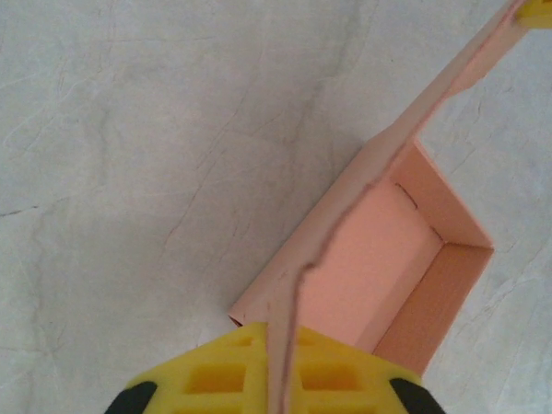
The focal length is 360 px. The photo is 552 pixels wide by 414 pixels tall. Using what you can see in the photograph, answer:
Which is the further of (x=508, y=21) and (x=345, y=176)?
(x=345, y=176)

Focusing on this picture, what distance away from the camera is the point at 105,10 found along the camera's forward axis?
0.192 metres

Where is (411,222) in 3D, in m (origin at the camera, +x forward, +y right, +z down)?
(0.262, 0.097, 0.011)

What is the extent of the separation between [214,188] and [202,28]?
0.096 metres

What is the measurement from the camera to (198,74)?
211 mm

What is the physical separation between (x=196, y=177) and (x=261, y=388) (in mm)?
159

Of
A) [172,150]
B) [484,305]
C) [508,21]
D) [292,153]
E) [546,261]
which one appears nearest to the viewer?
[508,21]

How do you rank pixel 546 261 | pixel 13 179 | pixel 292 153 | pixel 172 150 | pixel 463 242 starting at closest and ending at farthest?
pixel 13 179 → pixel 172 150 → pixel 292 153 → pixel 463 242 → pixel 546 261

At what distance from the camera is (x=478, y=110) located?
31.3 cm

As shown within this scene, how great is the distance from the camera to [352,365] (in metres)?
0.068

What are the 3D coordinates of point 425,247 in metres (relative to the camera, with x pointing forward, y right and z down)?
(0.266, 0.109, 0.029)

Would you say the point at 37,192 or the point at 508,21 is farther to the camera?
the point at 37,192

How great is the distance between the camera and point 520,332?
1.026 ft

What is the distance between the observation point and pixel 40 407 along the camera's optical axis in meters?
0.166

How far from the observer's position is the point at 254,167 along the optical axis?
22.1 centimetres

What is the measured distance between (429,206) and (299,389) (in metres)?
0.220

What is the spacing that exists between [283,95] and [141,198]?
111 mm

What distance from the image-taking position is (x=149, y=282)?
191 millimetres

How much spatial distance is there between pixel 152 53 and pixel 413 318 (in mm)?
232

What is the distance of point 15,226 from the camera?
0.167 m

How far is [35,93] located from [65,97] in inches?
0.53

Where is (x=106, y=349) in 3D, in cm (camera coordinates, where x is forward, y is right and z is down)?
(18.0, -8.6, 7.2)
